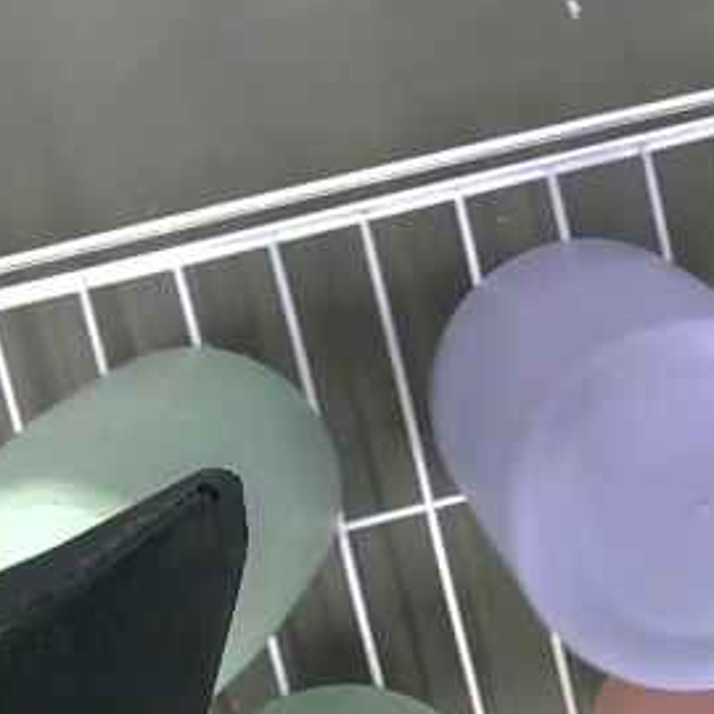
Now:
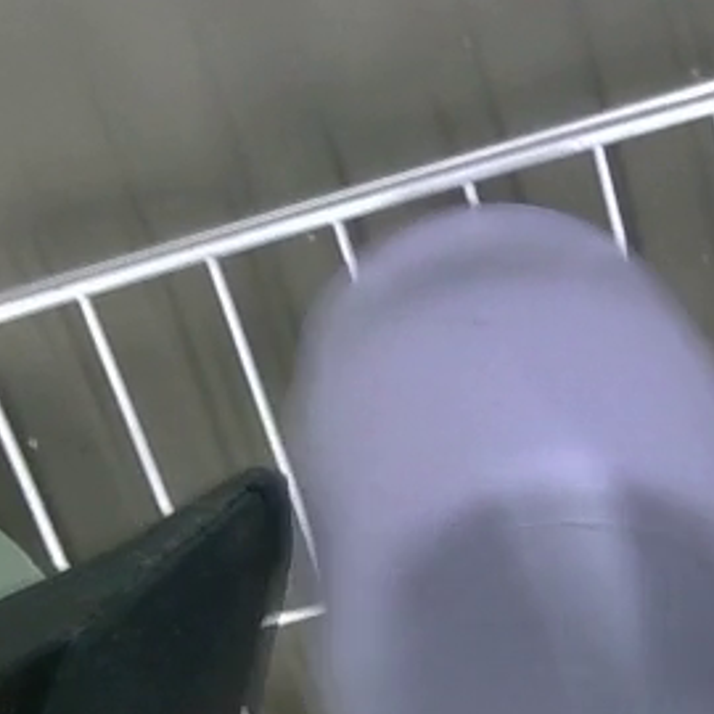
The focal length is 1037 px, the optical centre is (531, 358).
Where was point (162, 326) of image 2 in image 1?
[383, 283]
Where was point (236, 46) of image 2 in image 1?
[461, 76]
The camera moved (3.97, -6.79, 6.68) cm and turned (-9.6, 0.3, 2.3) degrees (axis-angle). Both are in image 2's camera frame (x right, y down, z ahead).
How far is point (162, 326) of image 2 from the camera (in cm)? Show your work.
In image 1: (383, 283)
Lens distortion: small
Without the rotation = (383, 283) rotated by (9.6, -0.3, -2.3) degrees = (367, 111)
Shift in y = 111 − 326 = -215 px
Pixels from centre = 111 − 358 = -247 px
Depth = (focal length × move down − pixels from centre × move ahead) / shift = (1037 × (-6.79) − (-247) × 6.68) / (-215) = (-7041.23 − (-1649.96)) / (-215) = -5391.27 / (-215) = 25.1 cm
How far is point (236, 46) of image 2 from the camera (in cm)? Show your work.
In image 1: (461, 76)
Lens distortion: small
Without the rotation = (461, 76) rotated by (9.6, -0.3, -2.3) degrees = (435, -118)
Shift in x = 435 − 236 = 199 px
Pixels from centre = 435 − 531 = -96 px
Depth = (focal length × move right − pixels from centre × move ahead) / shift = (1037 × 3.97 − (-96) × 6.68) / 199 = (4116.89 − (-641.28)) / 199 = 4758.17 / 199 = 23.9 cm
